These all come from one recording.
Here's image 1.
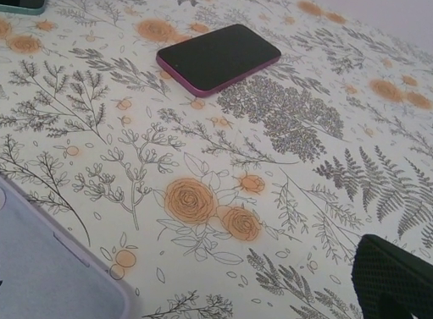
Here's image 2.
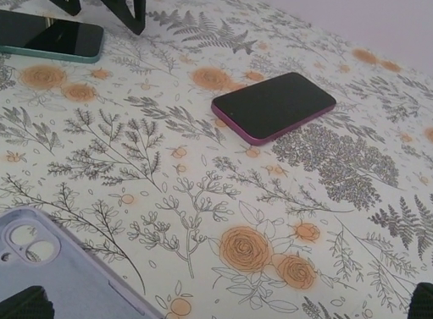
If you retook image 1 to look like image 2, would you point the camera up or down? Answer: Up
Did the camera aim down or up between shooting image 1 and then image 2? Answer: Up
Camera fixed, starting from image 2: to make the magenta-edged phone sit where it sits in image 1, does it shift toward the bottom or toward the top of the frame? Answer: Toward the top
